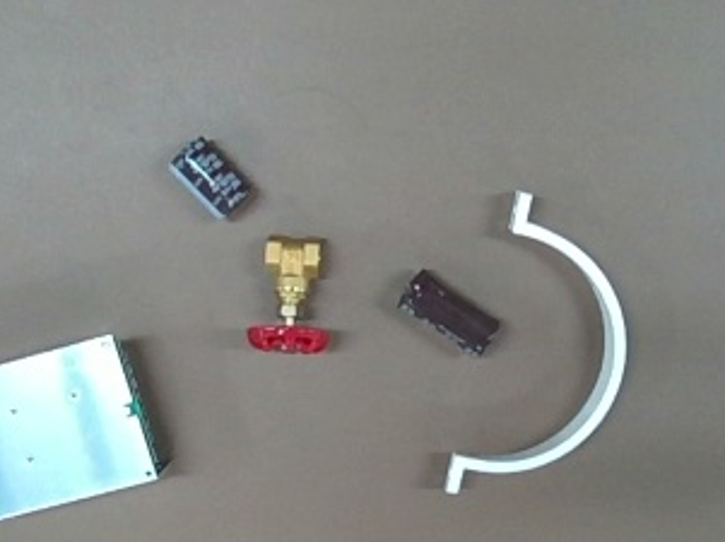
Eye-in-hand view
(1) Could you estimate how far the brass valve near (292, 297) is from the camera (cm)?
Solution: Somewhere near 59 centimetres.
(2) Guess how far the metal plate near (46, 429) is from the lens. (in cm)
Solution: Its depth is about 59 centimetres.
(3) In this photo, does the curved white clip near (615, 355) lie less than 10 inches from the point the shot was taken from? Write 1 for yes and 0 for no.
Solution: 0
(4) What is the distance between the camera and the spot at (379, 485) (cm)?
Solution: The depth is 62 centimetres.
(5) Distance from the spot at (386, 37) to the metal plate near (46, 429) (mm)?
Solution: Just about 330 millimetres.
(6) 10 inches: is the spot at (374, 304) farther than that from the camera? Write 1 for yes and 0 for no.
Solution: 1
